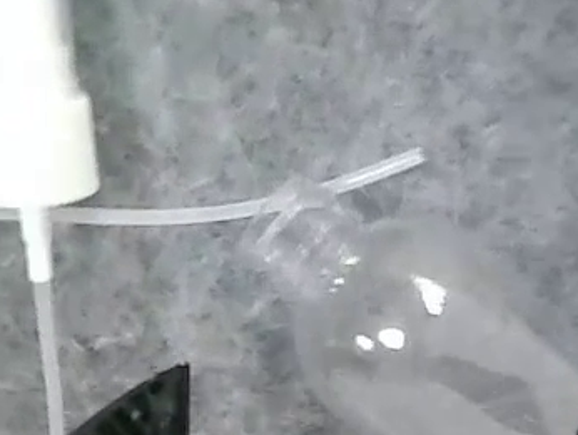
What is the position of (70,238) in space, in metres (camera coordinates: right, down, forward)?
(-0.046, 0.004, 0.158)

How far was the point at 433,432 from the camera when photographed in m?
0.179

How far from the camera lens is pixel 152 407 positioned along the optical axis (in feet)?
0.388

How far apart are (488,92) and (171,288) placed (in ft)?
0.254

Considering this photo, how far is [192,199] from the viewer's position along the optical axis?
156 millimetres

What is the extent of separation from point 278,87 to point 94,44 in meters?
0.036

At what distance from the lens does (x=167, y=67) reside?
148 millimetres

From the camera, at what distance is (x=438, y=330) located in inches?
6.69

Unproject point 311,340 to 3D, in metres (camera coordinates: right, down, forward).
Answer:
(0.005, 0.028, 0.169)

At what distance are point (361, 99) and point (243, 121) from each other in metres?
0.024

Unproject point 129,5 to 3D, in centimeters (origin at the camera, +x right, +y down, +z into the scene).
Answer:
(-3.0, -3.9, 14.3)

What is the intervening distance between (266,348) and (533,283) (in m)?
0.061

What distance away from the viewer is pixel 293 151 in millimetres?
154

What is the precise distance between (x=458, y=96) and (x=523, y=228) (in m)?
0.033

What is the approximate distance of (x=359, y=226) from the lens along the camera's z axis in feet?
0.527

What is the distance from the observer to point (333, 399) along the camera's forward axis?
175 millimetres

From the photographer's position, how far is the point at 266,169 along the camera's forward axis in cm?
15.5

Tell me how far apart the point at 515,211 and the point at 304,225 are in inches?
1.77
